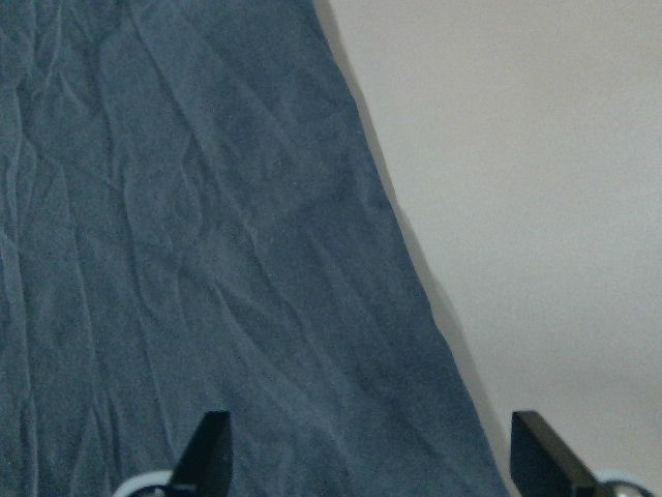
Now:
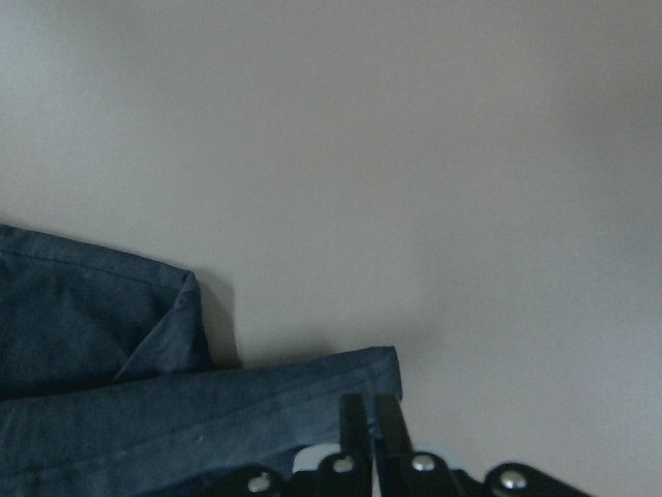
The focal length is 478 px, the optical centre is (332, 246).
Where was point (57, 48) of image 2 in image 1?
out of view
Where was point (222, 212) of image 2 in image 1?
out of view
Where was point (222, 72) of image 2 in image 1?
out of view
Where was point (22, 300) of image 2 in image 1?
out of view
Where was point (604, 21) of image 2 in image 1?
out of view
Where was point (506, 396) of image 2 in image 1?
out of view
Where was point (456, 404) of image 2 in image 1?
out of view
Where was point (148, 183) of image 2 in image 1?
out of view
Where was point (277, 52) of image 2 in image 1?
out of view
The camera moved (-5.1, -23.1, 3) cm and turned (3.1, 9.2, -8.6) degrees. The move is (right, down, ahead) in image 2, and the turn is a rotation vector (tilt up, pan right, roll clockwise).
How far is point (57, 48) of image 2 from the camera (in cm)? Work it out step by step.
Same point in image 1: out of view, so can't triangulate
Depth ≈ 33.2 cm
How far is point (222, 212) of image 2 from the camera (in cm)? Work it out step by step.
Same point in image 1: out of view, so can't triangulate
Depth ≈ 28.5 cm
